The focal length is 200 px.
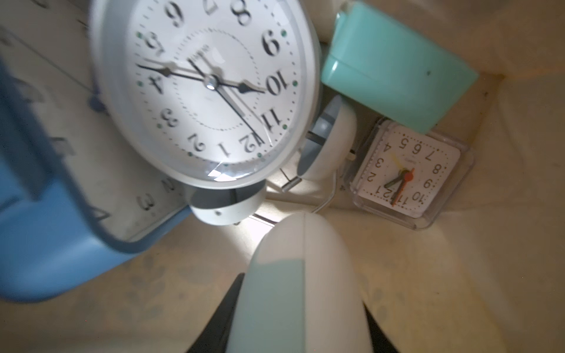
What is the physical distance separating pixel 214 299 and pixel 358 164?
0.17m

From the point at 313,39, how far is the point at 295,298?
103mm

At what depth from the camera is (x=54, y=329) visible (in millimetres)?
203

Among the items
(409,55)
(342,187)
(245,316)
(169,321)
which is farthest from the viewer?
(169,321)

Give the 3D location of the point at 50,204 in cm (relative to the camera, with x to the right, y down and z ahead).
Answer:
(-8.5, 1.0, 7.2)

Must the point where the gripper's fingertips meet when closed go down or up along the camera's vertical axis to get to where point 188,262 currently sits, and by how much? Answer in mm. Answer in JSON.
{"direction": "down", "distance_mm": 25}

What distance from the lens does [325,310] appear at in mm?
63

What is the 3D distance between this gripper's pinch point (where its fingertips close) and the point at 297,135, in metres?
0.07

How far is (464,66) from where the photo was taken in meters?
0.08

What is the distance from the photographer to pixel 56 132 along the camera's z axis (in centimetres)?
7.7

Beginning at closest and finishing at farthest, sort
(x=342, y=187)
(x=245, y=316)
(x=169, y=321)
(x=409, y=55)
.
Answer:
(x=245, y=316), (x=409, y=55), (x=342, y=187), (x=169, y=321)

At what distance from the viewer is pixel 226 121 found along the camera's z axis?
105 millimetres

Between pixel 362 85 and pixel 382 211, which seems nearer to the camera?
pixel 362 85

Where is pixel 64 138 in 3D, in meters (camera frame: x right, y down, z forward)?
(-0.088, -0.013, 0.079)

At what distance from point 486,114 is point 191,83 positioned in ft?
0.65

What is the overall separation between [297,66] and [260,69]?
0.02m

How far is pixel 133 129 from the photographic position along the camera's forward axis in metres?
0.10

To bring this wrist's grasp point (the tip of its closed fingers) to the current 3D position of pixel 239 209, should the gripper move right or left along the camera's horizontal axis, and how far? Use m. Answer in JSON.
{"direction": "left", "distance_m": 0.026}

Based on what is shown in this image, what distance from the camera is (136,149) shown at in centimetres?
10.2

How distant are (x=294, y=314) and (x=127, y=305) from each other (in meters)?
0.22

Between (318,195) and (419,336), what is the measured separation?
158 millimetres

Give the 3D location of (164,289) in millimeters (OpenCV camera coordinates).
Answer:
(-113, 102, 186)

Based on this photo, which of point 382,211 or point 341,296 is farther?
point 382,211

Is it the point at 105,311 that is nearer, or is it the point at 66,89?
the point at 66,89

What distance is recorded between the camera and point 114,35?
0.09 metres

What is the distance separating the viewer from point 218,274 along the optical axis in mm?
180

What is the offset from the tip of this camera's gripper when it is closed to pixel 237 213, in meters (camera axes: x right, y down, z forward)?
(-0.028, -0.029, 0.019)
